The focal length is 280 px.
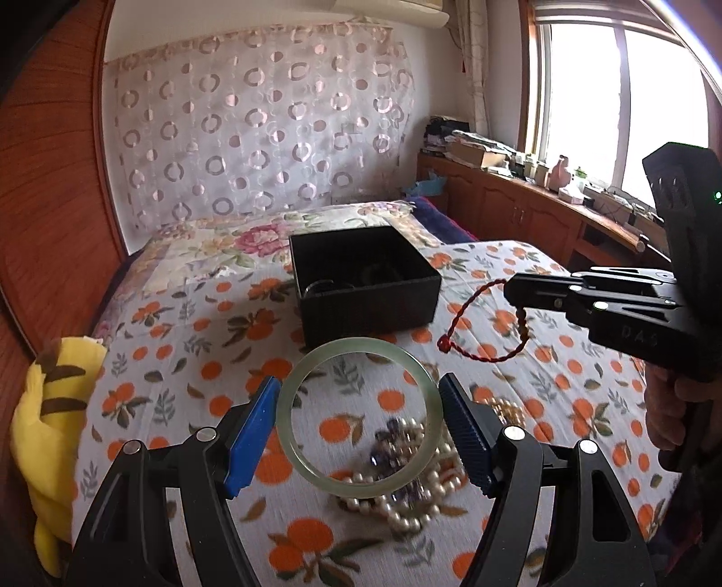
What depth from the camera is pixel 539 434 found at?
0.17 meters

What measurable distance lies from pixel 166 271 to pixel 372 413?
961mm

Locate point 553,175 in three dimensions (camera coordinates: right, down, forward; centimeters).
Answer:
(114.2, -77.7, 121.1)

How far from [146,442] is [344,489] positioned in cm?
17.8

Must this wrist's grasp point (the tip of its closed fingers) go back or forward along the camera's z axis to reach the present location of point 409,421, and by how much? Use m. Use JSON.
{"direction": "forward", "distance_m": 0.060}

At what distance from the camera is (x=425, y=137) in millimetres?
1981

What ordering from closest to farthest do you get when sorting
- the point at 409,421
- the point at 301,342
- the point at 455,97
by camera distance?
the point at 409,421 → the point at 301,342 → the point at 455,97

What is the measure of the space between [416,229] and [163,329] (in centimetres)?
113.4

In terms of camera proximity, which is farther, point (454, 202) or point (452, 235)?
point (454, 202)

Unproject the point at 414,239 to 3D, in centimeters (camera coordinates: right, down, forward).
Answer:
(22.3, -28.3, 111.5)

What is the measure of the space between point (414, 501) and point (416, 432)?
0.05 meters

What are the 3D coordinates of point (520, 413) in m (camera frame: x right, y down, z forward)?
(0.126, 0.084, 0.182)

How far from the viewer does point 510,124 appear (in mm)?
1516

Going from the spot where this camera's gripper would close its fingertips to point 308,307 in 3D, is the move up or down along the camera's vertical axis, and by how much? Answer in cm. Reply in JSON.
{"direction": "up", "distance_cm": 3.5}

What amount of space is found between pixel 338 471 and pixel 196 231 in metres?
1.31

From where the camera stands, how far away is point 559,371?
8.74 inches

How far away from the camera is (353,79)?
153.6 cm

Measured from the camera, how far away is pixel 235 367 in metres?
0.23

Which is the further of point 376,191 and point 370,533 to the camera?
point 376,191

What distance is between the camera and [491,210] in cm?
153.6

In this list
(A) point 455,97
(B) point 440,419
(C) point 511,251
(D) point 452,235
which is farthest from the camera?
(A) point 455,97

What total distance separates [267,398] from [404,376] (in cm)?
14.8

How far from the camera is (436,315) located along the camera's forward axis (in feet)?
0.95

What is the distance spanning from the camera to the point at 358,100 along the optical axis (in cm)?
165.1

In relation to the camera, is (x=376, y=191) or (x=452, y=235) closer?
(x=452, y=235)

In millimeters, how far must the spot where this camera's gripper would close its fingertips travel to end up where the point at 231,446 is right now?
74

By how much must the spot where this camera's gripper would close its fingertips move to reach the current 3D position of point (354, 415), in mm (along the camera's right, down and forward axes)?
(-4, 46, 66)
